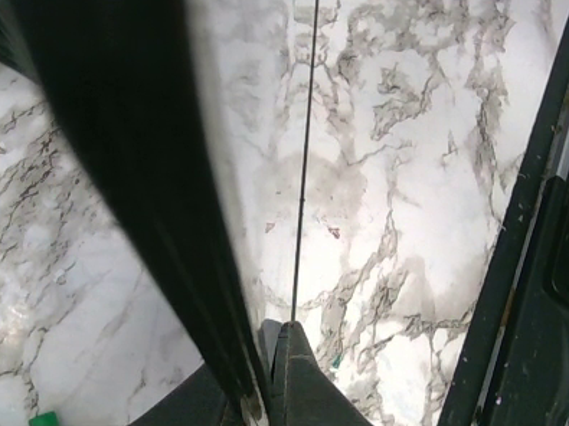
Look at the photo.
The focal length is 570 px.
pixel 447,76 camera distance	442 millimetres
viewer distance to pixel 417,313	341 millimetres
which nearer pixel 513,157 vs pixel 538,343	Pixel 538,343
